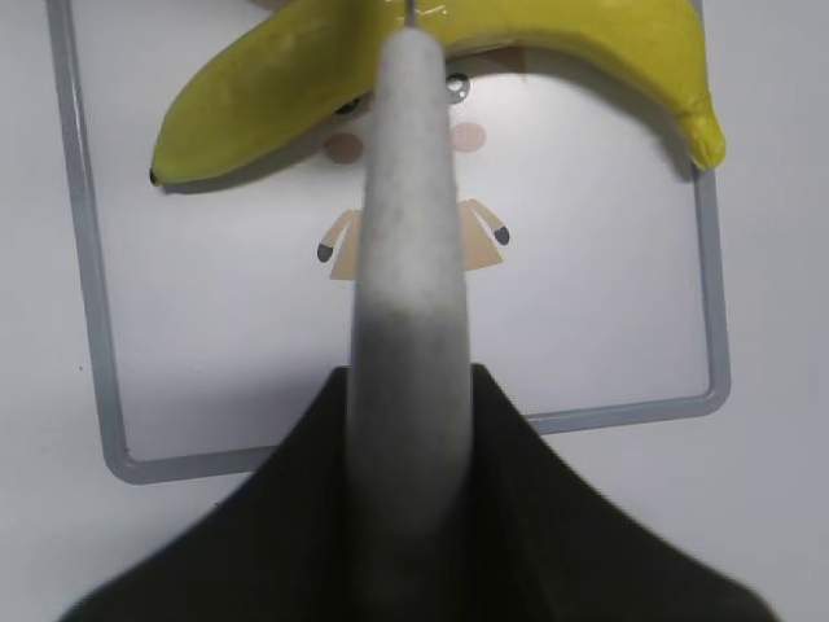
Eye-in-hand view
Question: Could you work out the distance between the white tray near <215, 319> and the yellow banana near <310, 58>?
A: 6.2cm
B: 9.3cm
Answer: B

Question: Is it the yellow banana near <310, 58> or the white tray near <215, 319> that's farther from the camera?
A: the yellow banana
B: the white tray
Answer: B

